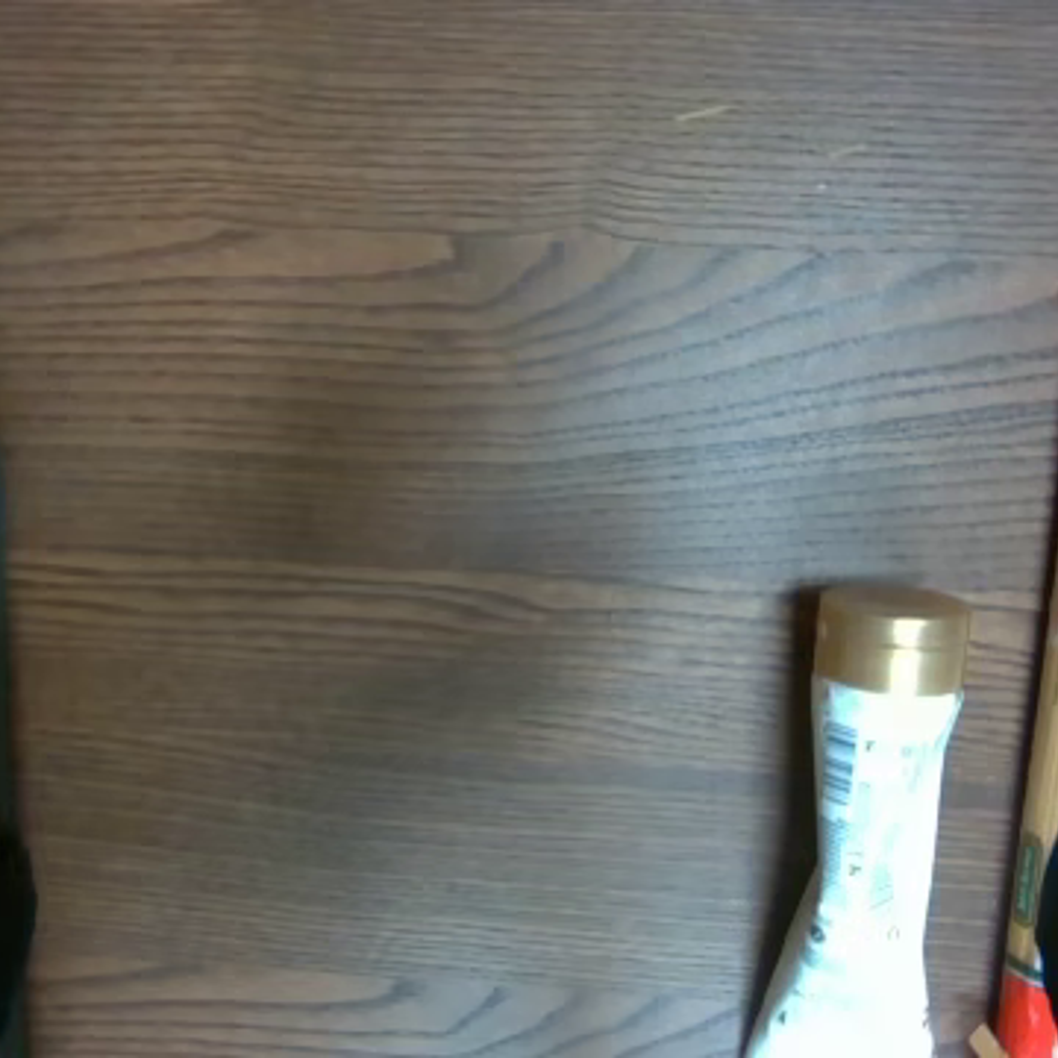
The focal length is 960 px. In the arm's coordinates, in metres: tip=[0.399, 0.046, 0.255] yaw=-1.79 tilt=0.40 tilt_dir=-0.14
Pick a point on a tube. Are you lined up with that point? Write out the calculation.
Tube: pixel (847, 997)
Spot straight below the gripper: (542, 576)
Error right in the picture ≈ 0.105 m
Error up in the picture ≈ -0.137 m
Picture right, in the arm's axes = (cos(yaw), sin(yaw)) = (cos(-1.79), sin(-1.79)) = (-0.217, -0.976)
Picture up, in the arm's axes = (-sin(yaw), cos(yaw)) = (0.976, -0.217)
Move = error right × picture right + error up × picture up = 0.105 × (-0.217, -0.976) + (-0.137) × (0.976, -0.217) = (-0.156, -0.073) m
Target = tip + move = (0.399, 0.046) + (-0.156, -0.073) = (0.243, -0.027) m
Distance to move = √((-0.156)² + (-0.073)²) = 0.172 m
Lined up (within 0.02 m)? 0.172 ≥ 0.02, so no
